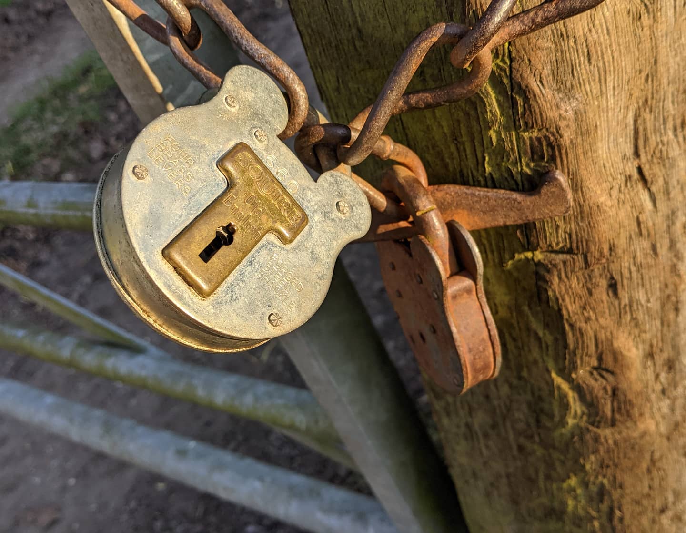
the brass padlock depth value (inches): 9.0
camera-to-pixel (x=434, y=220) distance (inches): 9.9
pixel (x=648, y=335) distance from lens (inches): 11.1
